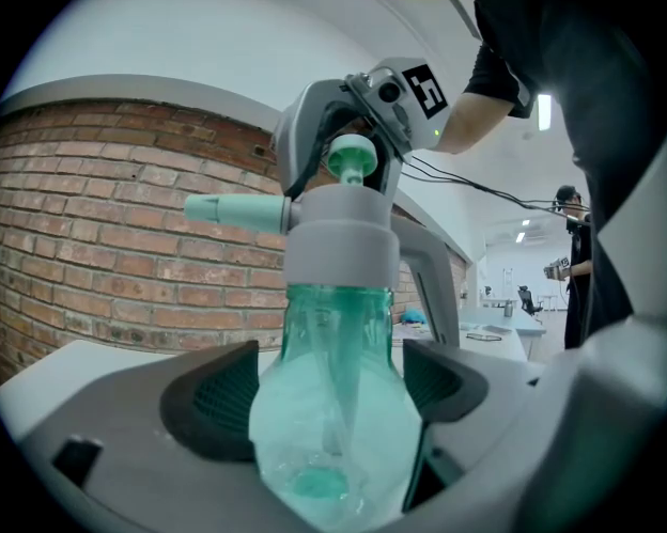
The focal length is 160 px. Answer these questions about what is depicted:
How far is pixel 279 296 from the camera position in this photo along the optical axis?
1.531 feet

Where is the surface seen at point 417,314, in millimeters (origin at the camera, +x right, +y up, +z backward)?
(476, -275, -838)

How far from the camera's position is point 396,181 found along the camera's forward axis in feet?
0.456

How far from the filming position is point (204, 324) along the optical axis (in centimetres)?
33.5

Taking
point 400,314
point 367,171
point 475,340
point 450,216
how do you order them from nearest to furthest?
point 367,171 < point 475,340 < point 400,314 < point 450,216

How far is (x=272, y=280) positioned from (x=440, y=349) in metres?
0.458

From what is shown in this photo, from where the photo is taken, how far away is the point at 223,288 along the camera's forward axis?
1.224 feet

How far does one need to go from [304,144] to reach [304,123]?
1.6cm

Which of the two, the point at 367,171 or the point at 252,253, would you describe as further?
the point at 252,253

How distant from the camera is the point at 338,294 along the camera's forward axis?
84mm

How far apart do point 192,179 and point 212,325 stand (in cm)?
39.3

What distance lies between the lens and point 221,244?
0.375m

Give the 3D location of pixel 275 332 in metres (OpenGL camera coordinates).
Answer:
(-0.174, -0.199, -0.449)

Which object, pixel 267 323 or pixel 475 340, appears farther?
pixel 475 340

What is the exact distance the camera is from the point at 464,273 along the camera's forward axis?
220.6 cm

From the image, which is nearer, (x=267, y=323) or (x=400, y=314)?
(x=267, y=323)

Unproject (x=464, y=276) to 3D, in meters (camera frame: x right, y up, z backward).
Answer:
(2.151, -0.166, -2.225)

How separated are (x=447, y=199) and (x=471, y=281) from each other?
6.349ft

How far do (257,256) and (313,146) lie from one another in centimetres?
40.7

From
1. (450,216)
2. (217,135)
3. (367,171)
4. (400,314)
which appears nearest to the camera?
(367,171)

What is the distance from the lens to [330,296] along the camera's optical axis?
8.5 centimetres

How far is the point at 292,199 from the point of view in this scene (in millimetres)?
89

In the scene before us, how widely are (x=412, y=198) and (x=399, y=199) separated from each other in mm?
67
